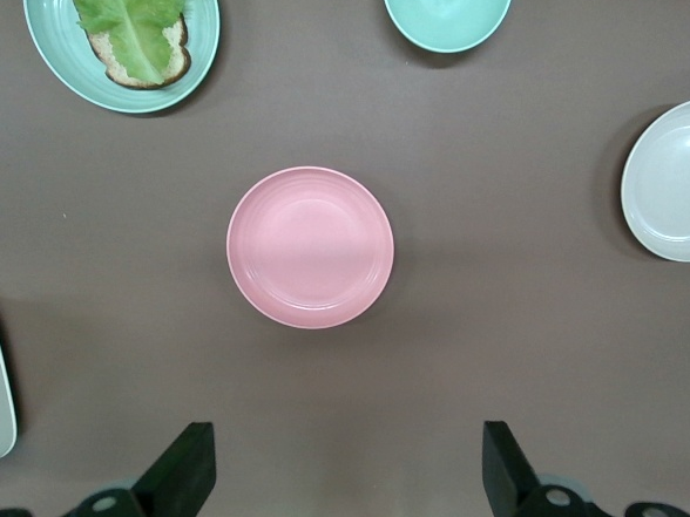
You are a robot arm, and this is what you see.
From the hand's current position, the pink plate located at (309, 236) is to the left.
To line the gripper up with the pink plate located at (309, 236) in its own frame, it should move 8 cm to the left and 6 cm up.
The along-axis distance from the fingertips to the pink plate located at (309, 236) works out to 40 cm.
